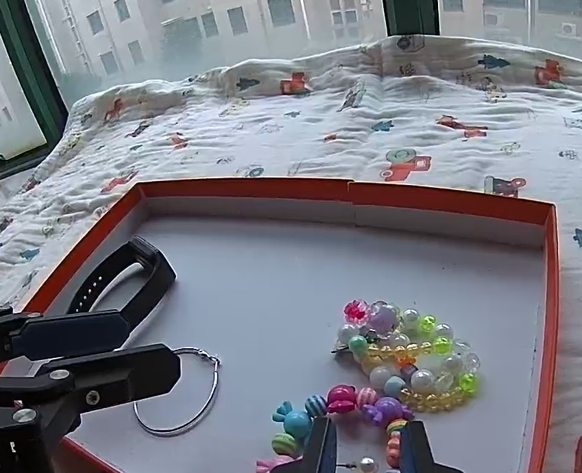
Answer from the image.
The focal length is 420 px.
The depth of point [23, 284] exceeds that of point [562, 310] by 166 millimetres.
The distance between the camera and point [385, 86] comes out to 397 millimetres.
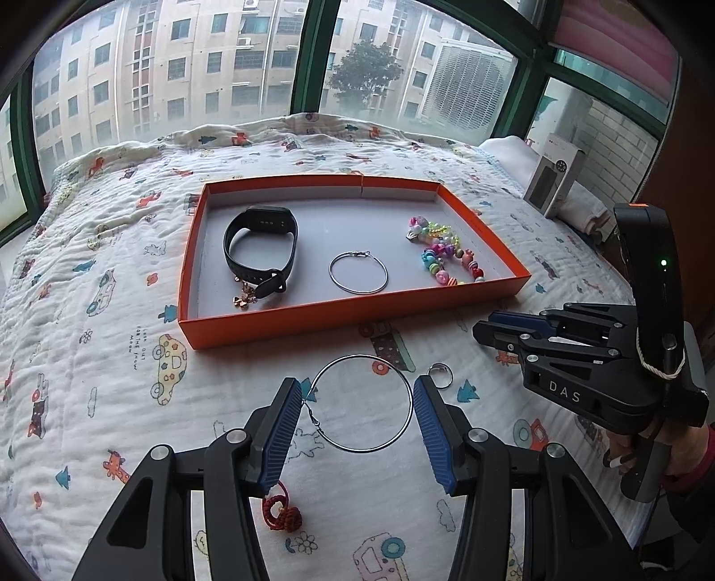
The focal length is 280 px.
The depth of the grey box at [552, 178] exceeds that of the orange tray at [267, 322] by 249 millimetres.
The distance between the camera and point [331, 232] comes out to 260 millimetres.
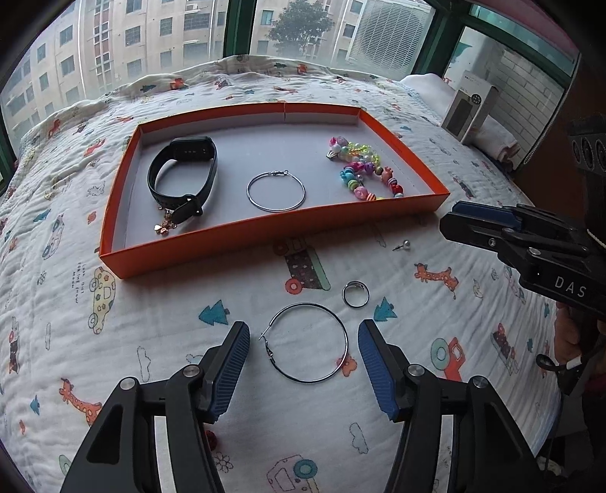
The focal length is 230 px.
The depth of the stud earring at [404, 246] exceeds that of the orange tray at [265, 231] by 32 millimetres.
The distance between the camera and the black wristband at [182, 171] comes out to 188 millimetres.
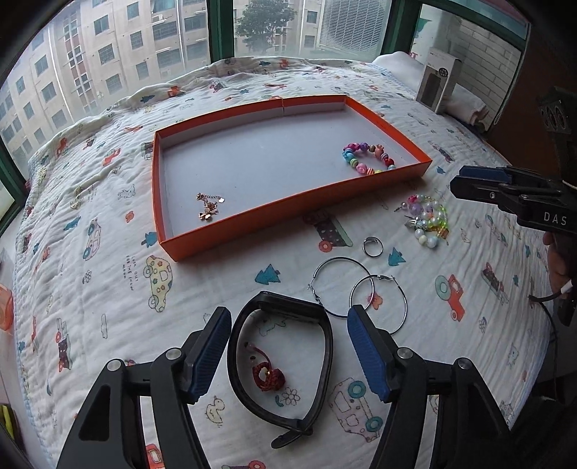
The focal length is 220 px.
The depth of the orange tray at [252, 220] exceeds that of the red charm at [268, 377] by 48 millimetres.
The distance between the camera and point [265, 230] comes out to 185 millimetres.
